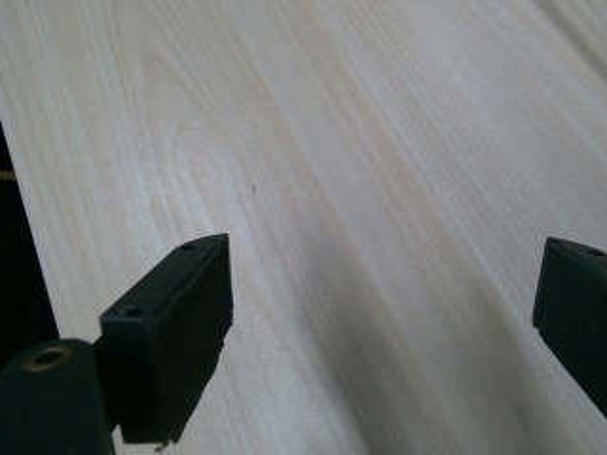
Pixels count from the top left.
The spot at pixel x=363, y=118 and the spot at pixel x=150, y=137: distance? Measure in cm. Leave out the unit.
8.3
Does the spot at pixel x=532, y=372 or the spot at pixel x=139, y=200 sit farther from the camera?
spot at pixel x=139, y=200
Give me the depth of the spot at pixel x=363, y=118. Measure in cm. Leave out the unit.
14.5
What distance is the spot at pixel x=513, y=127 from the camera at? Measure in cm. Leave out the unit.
13.0
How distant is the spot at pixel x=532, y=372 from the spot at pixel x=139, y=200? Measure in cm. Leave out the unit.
14.5
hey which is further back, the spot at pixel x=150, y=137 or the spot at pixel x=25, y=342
spot at pixel x=25, y=342
